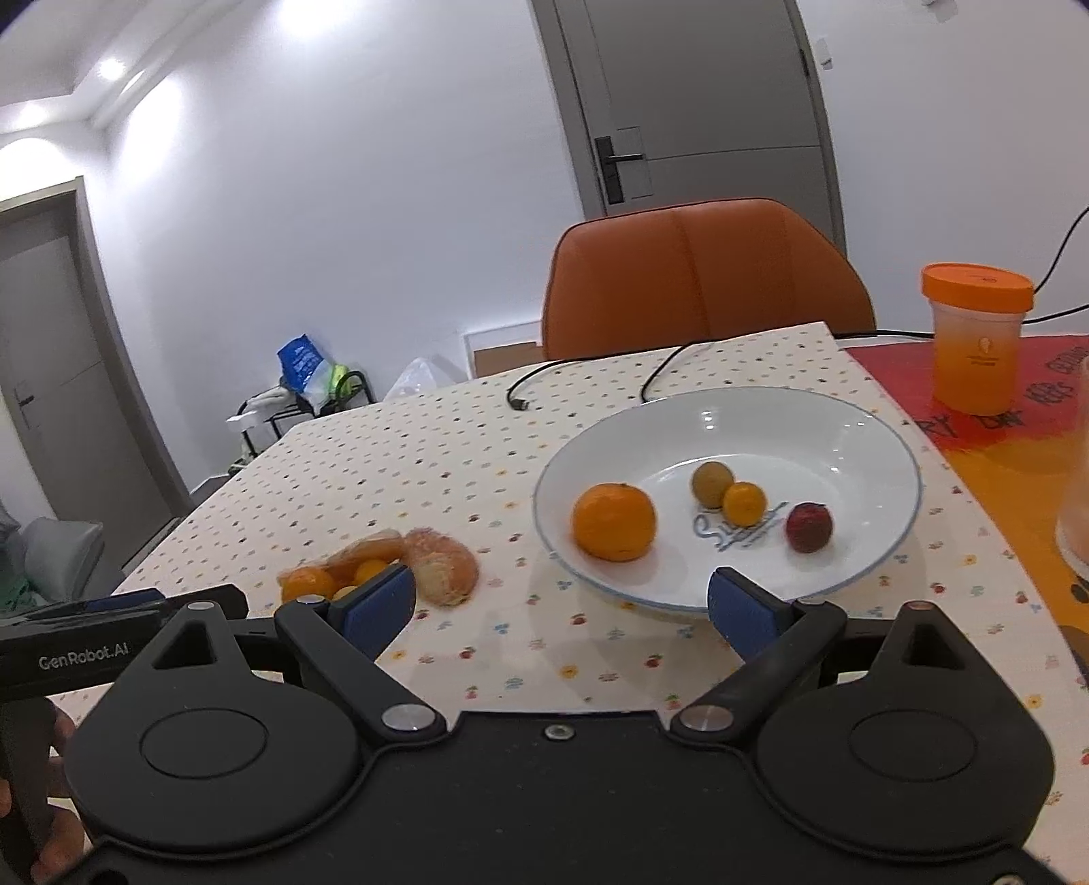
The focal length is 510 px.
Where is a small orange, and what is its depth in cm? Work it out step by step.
Pixel: (614, 521)
Endpoints: (572, 522), (656, 522)
Size in pixels = 656 − 572 = 84 px
Actual size ≈ 4.1 cm
Depth = focal length × actual size ÷ size in pixels = 510 × 4.1 ÷ 84 = 24.9 cm
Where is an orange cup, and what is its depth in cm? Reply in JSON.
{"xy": [981, 306], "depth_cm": 25.3}
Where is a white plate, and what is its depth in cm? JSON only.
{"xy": [803, 446], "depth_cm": 28.9}
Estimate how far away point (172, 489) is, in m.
2.184
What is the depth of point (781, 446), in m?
0.300
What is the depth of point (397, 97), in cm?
142.1
